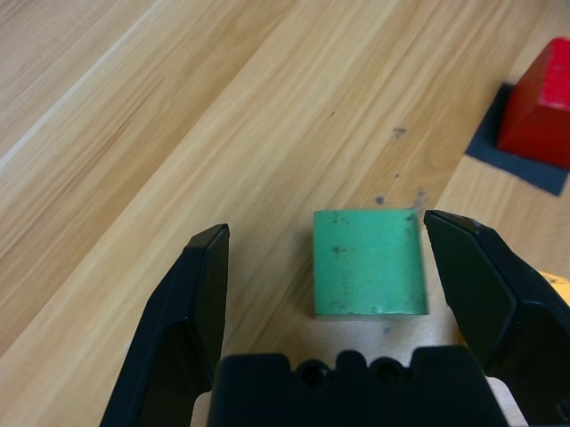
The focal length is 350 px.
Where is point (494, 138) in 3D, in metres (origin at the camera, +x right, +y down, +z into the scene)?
(0.113, -0.042, 0.188)

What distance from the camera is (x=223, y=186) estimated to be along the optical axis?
190 mm

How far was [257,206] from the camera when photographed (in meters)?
0.185

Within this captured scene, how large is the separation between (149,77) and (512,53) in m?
0.219

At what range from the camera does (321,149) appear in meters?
0.194

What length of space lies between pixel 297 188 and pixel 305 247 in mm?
33

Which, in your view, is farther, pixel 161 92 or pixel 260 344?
pixel 161 92

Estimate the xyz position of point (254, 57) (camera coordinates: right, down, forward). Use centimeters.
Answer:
(-1.9, -9.9, 21.8)

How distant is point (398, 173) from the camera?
186 mm

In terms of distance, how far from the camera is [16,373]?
16.5cm

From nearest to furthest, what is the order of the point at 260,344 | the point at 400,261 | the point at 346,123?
the point at 400,261 < the point at 260,344 < the point at 346,123

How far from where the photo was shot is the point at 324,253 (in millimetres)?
132

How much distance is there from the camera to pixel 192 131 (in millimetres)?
203

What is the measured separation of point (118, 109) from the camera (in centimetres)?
21.2

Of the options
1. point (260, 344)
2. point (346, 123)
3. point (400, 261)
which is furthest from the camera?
point (346, 123)

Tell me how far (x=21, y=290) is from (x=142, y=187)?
80mm

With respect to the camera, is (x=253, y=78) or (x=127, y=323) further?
(x=253, y=78)

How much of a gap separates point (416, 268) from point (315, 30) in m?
0.169

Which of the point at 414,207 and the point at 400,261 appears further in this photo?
the point at 414,207

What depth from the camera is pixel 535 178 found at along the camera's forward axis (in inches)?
7.03

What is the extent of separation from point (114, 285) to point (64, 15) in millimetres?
198

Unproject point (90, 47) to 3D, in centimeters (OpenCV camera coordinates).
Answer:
(-12.8, -11.1, 23.1)
